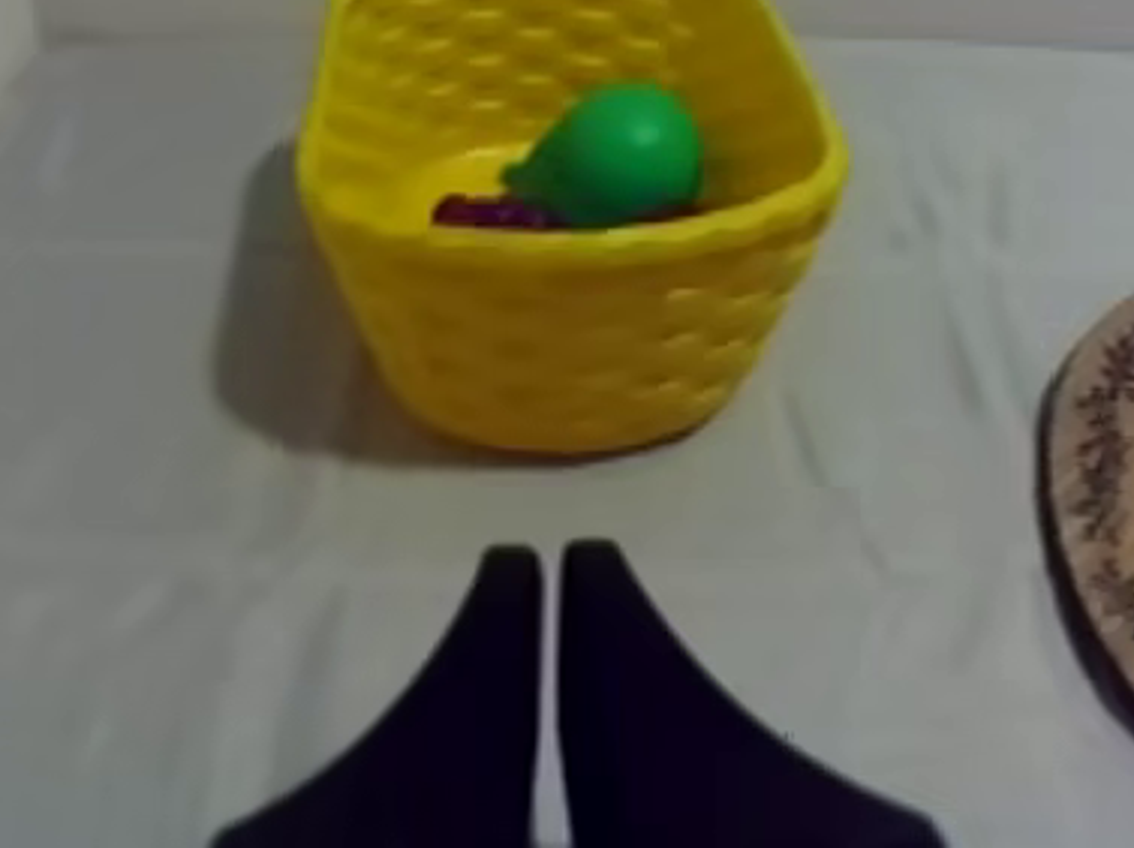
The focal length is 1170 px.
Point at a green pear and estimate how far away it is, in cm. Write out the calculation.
Pixel: (618, 151)
Endpoints: (502, 177), (700, 138)
Size in pixels = sqrt((700 - 502)^2 + (177 - 138)^2) = 202 px
True size ≈ 9.5 cm
Depth = focal length * true size / size in pixels = 1170 * 9.5 / 202 = 55.0 cm
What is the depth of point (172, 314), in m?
0.513
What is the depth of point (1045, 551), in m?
0.396
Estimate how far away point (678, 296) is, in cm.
38.1
